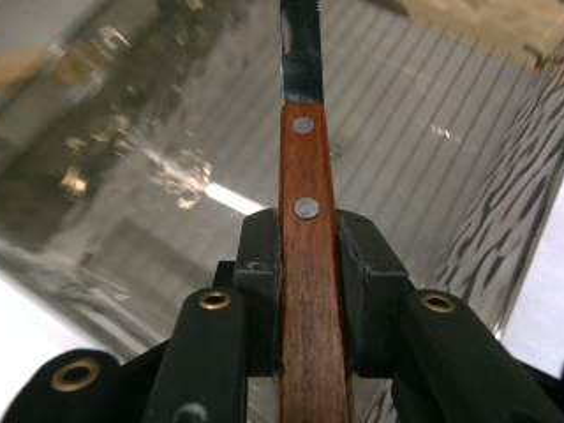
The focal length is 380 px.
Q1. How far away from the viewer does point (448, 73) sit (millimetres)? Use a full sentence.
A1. Relative to the camera, point (448, 73) sits at a depth of 232 millimetres.

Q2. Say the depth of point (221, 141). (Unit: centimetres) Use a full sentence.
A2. Relative to the camera, point (221, 141) sits at a depth of 21.1 centimetres.

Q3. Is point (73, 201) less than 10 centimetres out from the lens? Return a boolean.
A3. false

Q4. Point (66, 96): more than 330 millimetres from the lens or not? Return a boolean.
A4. false

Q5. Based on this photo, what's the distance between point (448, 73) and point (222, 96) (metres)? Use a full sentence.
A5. The 3D distance between point (448, 73) and point (222, 96) comes to 0.135 metres.

